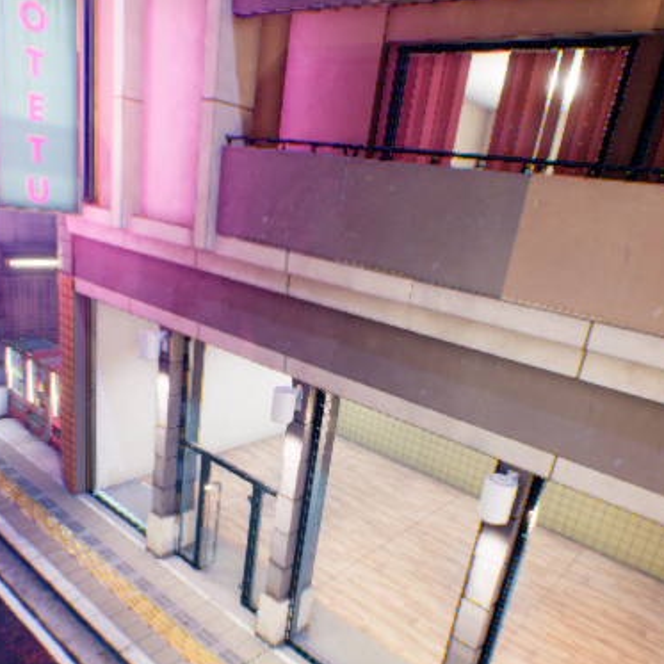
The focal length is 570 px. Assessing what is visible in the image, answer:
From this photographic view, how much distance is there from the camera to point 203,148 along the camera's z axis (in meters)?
7.48

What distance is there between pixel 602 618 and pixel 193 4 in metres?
11.7

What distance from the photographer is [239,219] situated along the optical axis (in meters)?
7.41

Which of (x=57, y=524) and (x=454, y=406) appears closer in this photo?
(x=454, y=406)

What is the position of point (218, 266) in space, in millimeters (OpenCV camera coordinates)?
(-1544, -827, 7866)

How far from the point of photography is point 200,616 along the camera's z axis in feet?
27.7

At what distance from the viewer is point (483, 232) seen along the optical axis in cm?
544

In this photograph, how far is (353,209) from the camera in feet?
20.7

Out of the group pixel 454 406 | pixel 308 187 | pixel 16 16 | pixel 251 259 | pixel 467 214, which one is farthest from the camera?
pixel 16 16

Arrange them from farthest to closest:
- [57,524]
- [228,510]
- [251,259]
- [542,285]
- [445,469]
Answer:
1. [445,469]
2. [228,510]
3. [57,524]
4. [251,259]
5. [542,285]

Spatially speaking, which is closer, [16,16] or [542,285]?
[542,285]

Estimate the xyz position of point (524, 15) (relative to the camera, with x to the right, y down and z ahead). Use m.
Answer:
(1.98, -3.19, 6.48)

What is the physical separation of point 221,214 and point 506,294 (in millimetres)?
3945

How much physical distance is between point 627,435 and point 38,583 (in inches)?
359

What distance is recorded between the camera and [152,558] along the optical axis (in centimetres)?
971

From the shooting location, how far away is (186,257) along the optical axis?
827cm

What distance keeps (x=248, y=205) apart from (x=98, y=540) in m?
6.86

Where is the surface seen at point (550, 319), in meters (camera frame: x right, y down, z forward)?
(1.91, -0.07, 5.09)

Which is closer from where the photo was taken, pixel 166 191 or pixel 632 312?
pixel 632 312

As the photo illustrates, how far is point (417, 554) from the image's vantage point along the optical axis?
437 inches

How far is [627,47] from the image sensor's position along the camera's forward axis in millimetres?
6035

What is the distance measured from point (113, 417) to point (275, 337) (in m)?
5.95

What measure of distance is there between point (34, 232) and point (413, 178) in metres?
11.8
